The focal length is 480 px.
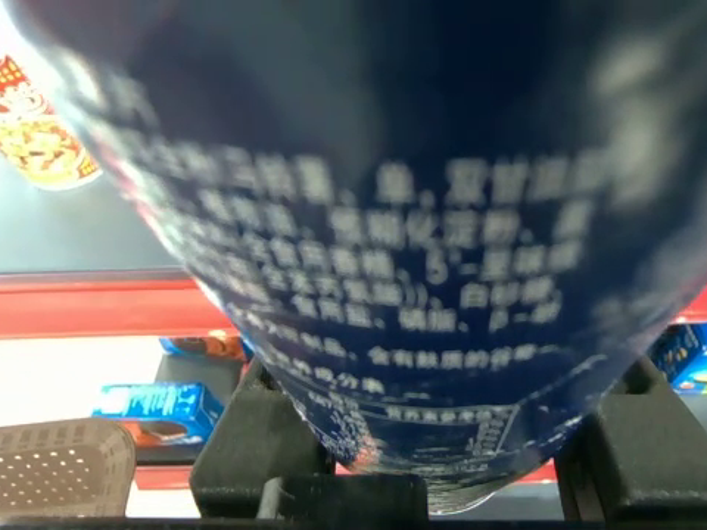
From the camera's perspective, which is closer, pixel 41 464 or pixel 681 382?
pixel 41 464

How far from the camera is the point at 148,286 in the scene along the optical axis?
1.007 ft

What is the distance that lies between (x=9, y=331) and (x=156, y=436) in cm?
34.6

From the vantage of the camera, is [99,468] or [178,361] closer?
[99,468]

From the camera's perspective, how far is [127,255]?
322mm

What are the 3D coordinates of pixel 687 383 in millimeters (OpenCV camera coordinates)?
(441, 157, 595)

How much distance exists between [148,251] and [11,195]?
0.129 meters

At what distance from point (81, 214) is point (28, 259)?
0.145 ft

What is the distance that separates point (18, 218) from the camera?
0.350m

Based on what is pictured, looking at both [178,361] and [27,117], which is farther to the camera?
[178,361]

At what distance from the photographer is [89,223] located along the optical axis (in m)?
0.342

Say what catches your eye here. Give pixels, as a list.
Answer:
- mesh basket (13,471)

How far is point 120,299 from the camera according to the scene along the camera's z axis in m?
0.312

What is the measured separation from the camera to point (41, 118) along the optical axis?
0.328m

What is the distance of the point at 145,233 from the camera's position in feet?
1.098

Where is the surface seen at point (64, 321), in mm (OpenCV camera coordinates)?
(-185, 37, 324)

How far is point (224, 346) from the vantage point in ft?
2.324

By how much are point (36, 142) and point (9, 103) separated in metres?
0.029
